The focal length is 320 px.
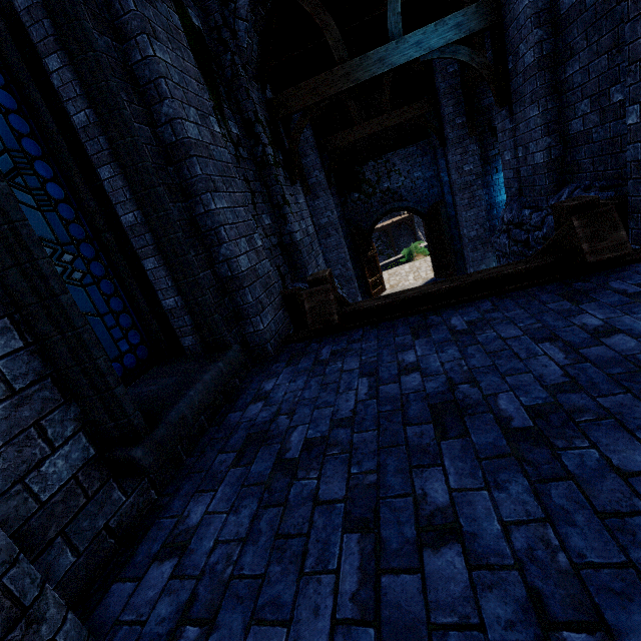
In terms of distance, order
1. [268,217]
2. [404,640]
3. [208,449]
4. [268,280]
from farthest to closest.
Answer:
[268,217] → [268,280] → [208,449] → [404,640]

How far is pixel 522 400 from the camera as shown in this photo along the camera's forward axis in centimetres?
209

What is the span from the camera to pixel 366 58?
20.0 feet

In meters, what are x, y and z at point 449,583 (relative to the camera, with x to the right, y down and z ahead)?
(0.52, 1.06, 1.29)

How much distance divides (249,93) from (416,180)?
1043 centimetres

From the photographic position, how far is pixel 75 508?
1.80 m

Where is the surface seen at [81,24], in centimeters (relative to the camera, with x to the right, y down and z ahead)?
(-176, -218, 236)

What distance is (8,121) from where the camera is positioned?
7.83 ft

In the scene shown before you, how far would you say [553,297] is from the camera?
3275 mm

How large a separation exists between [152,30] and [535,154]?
5.85 m

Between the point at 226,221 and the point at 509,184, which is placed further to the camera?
the point at 509,184

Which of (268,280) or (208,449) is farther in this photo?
(268,280)

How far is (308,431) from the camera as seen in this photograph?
98.3 inches

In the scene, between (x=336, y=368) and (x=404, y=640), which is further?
(x=336, y=368)

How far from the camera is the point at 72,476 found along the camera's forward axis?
1828 millimetres

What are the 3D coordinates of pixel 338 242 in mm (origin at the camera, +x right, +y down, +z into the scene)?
(689, -3052, 12602)

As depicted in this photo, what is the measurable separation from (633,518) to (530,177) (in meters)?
6.28

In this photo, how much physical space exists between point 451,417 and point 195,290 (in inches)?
93.8

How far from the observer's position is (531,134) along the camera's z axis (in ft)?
18.0

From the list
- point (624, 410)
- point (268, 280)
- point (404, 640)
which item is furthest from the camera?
point (268, 280)

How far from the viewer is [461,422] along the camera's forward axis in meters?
2.08

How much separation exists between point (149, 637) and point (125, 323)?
230 cm

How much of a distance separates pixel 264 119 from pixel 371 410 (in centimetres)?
614
